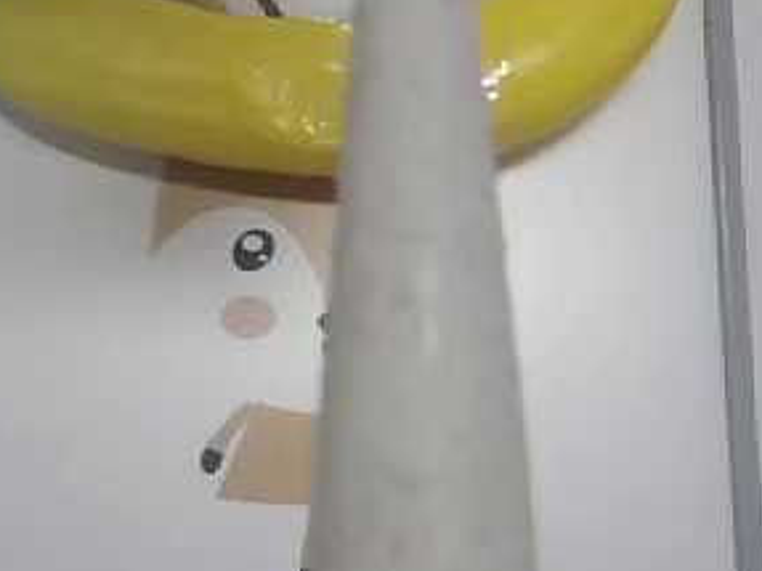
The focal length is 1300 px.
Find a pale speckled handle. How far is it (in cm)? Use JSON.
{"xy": [418, 378], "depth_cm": 10.1}
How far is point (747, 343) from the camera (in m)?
0.342
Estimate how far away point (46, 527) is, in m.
0.319
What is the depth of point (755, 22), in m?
0.351
